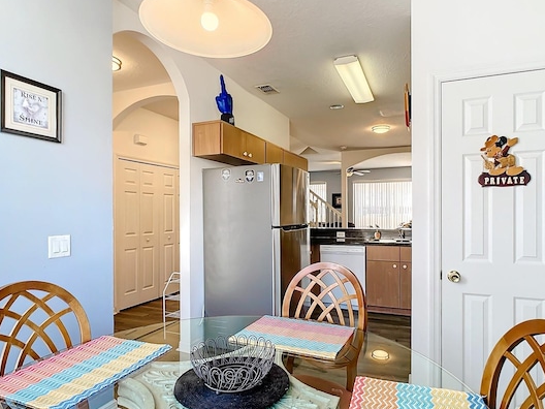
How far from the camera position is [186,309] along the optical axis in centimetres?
307

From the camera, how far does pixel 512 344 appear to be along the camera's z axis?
94 cm

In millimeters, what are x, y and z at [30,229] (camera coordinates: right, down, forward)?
(-1148, 121, 1674)

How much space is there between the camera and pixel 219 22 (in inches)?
50.2

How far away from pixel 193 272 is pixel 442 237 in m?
2.08

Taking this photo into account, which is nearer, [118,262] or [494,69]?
[494,69]

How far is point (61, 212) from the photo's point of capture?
1823mm

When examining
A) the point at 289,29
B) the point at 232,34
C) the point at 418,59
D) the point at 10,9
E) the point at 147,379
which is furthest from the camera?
the point at 289,29

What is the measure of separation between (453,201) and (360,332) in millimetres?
872

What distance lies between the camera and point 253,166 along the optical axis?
3.15 m

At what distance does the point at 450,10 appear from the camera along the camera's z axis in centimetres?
188

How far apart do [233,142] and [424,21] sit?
1822 mm

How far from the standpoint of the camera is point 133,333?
1.61 meters

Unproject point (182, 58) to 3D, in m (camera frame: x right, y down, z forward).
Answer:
(-0.76, -1.23, 2.96)

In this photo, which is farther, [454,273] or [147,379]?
[454,273]

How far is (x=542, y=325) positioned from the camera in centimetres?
86

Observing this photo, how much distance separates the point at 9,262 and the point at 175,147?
3.95 metres

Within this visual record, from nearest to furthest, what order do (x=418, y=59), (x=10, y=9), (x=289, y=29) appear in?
1. (x=10, y=9)
2. (x=418, y=59)
3. (x=289, y=29)

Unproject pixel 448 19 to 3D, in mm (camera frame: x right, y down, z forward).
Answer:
(959, -1007, 1879)

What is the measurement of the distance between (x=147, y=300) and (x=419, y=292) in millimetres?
3983

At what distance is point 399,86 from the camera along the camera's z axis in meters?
3.83

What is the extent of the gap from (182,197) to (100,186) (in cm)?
108

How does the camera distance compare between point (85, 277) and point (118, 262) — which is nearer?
point (85, 277)
